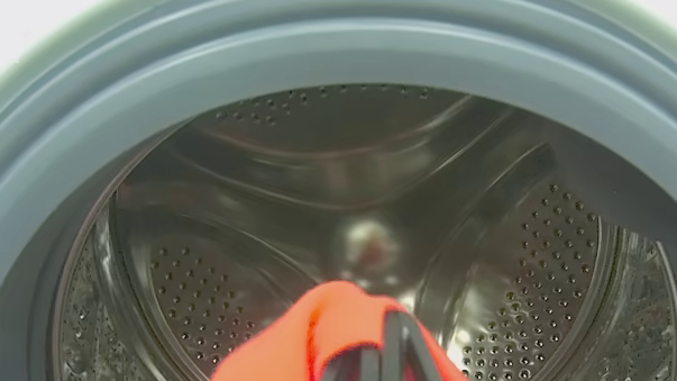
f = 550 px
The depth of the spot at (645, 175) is 169 millimeters.
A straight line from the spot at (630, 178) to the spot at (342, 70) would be 99 millimeters long.
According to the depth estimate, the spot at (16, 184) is 169 millimeters from the camera.
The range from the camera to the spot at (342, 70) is 156 millimeters.
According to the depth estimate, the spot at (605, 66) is 148 millimeters from the camera.
